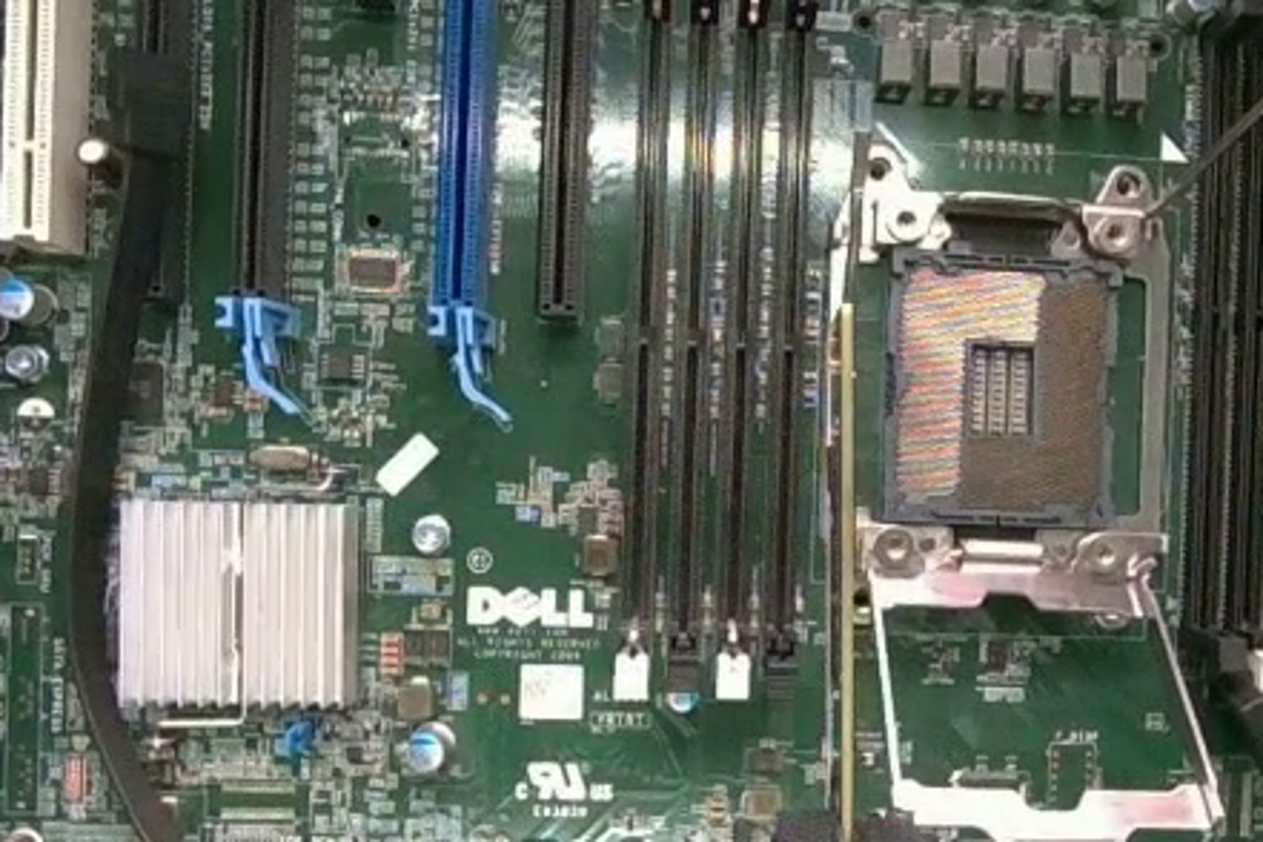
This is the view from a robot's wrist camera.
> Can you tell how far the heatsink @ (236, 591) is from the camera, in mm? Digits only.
226
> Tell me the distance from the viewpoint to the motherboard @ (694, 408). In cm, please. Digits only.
24.1
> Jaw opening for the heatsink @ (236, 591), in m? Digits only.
0.045
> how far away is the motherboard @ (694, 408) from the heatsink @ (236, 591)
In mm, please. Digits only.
100
